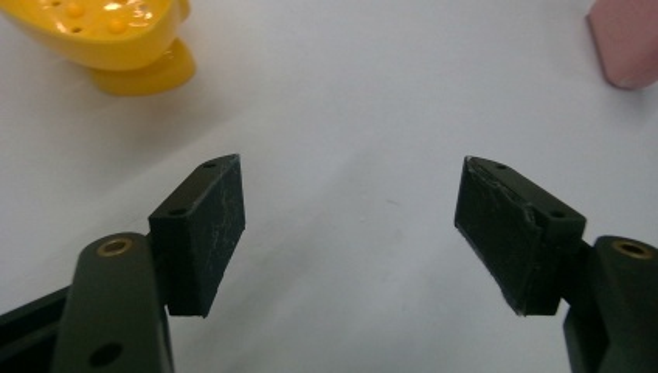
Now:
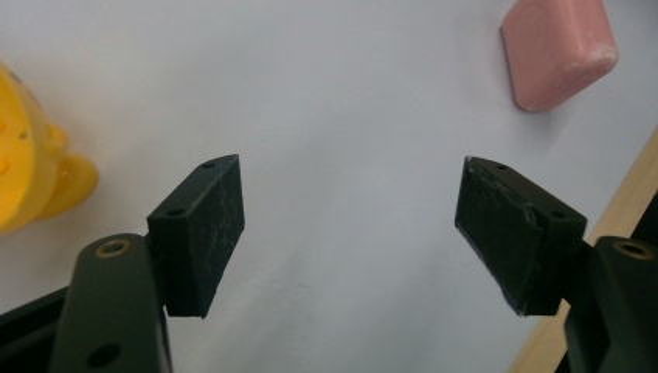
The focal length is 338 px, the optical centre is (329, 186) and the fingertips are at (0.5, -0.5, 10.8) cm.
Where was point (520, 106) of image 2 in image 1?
[612, 82]
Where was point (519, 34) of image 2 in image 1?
[611, 12]
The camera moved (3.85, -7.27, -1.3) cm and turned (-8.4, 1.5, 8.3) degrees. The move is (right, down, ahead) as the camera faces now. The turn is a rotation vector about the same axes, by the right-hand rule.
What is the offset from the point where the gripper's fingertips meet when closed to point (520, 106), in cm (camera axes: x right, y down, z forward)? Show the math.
In image 1: (612, 82)
Lens distortion: small
Corrected for the turn = (612, 82) rotated by (8.4, -1.5, -8.3) degrees = (593, -14)
Shift in y = -14 - 106 = -120 px
Pixels from centre = -14 - 186 = -200 px
Depth = (focal length · move down - pixels from centre · move ahead) / shift = (338 · (-7.27) - (-200) · (-1.3)) / (-120) = (-2457.26 - 260) / (-120) = -2717.26 / (-120) = 22.6 cm
Right of the camera ≈ 12.9 cm
Down from the camera ≈ -5.4 cm
Offset = (right, down, depth) - fingertips = (12.9, -5.4, 22.6) - (0.5, -0.5, 10.8) = (12.4, -4.9, 11.8) cm
If I closed now, would that point be between the fingertips? no
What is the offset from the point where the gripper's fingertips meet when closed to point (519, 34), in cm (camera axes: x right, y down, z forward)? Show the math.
In image 1: (611, 12)
Lens distortion: small
Corrected for the turn = (611, 12) rotated by (8.4, -1.5, -8.3) degrees = (590, -95)
Shift in y = -95 - 34 = -129 px
Pixels from centre = -95 - 186 = -281 px
Depth = (focal length · move down - pixels from centre · move ahead) / shift = (338 · (-7.27) - (-281) · (-1.3)) / (-129) = (-2457.26 - 365.3) / (-129) = -2822.56 / (-129) = 21.9 cm
Right of the camera = (x - centre x) · depth / focal length = (519 - 329) · 21.9 / 338 = 12.3 cm
Down from the camera = (y - centre y) · depth / focal length = (34 - 186) · 21.9 / 338 = -9.8 cm
Offset = (right, down, depth) - fingertips = (12.3, -9.8, 21.9) - (0.5, -0.5, 10.8) = (11.8, -9.3, 11.1) cm
If I closed now, would that point be between the fingertips? no
